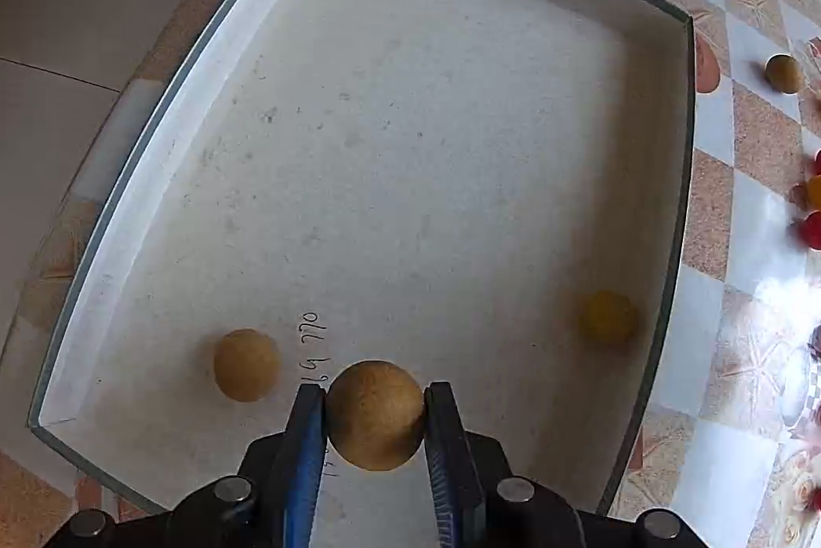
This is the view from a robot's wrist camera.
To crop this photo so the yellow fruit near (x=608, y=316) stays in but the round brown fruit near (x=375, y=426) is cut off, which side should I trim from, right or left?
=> left
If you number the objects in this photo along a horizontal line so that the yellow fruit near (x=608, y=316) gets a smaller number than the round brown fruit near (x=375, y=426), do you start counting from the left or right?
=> right
